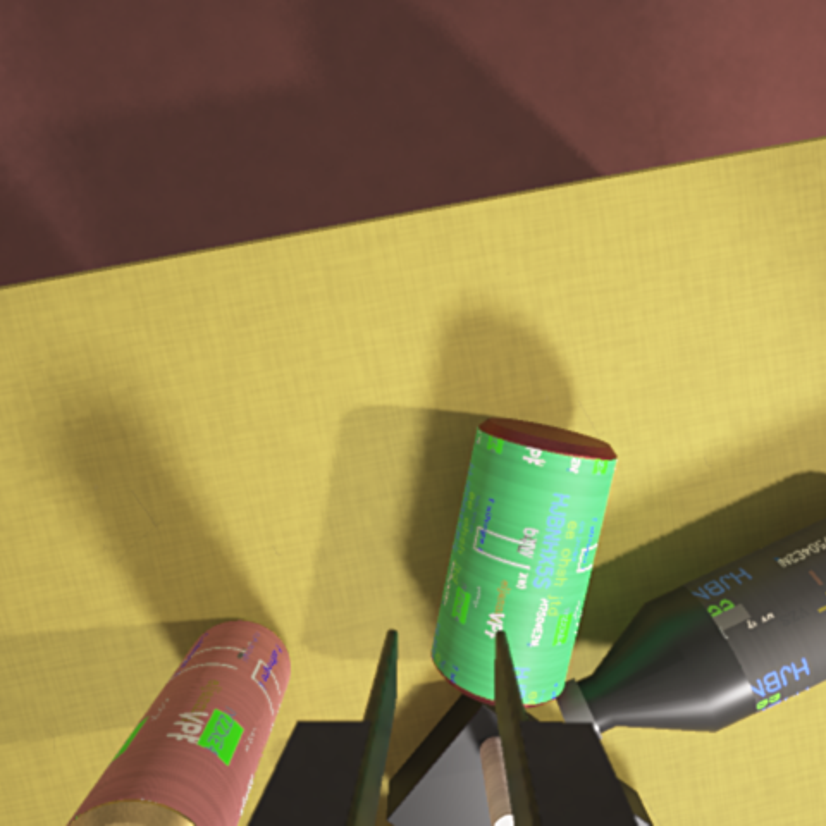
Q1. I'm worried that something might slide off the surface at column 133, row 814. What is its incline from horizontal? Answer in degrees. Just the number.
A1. 43

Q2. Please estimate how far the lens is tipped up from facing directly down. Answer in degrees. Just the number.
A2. 7

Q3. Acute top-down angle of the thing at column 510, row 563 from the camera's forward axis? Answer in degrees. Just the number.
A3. 10

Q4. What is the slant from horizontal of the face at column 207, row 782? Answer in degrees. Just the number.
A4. 90

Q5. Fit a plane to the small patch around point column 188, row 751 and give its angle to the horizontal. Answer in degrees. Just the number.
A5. 90

